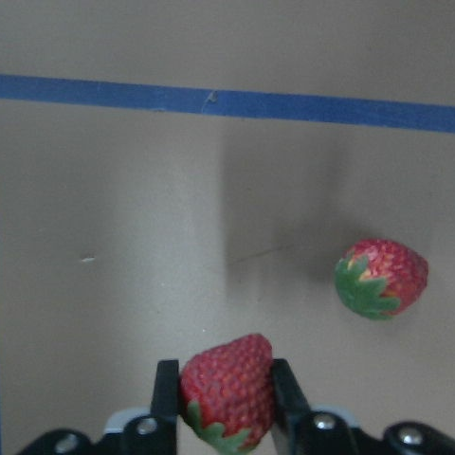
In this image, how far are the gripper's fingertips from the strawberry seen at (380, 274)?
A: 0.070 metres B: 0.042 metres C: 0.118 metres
A: 0.070 metres
